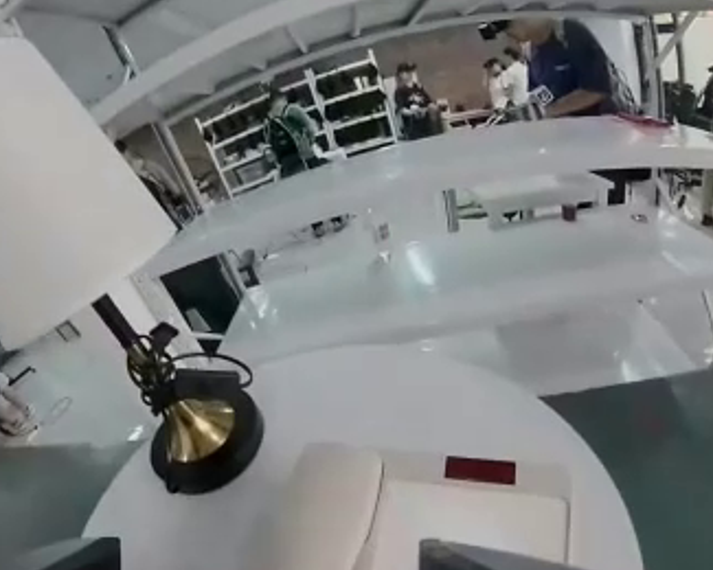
What's the distance to the white shade from the camera position? Estimated at 13.0 cm.
Work out how far the point at (x=128, y=560) is from the camera's viewpoint. 17.7 cm, roughly.
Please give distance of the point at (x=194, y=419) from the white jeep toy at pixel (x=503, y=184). I can't see the white jeep toy here.
